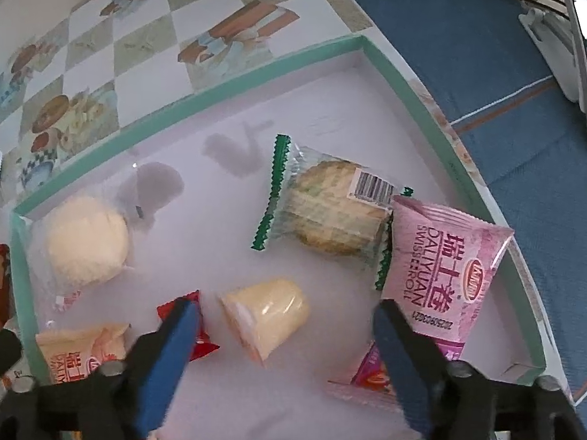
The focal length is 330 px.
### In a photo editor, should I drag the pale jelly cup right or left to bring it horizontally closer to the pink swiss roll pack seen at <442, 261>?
right

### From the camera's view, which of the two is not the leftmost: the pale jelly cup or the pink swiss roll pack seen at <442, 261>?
the pink swiss roll pack

